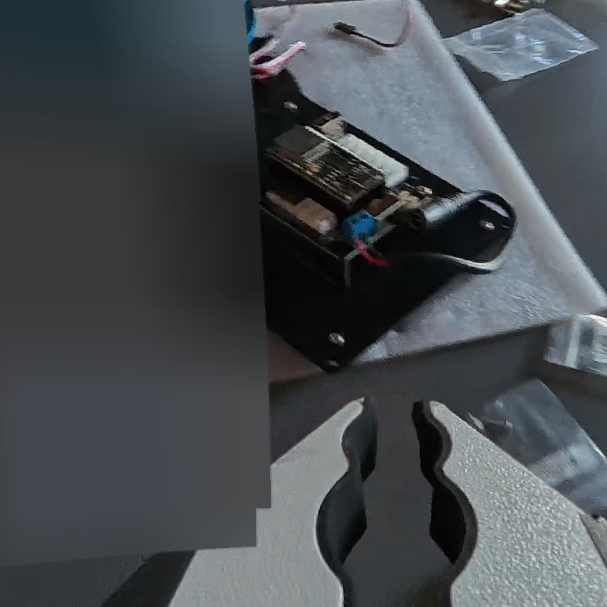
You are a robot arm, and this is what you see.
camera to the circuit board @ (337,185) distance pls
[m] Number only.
0.268
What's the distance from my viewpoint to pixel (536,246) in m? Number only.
0.288
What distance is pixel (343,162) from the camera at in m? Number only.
0.278
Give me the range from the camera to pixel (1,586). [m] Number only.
0.199
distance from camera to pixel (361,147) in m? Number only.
0.299
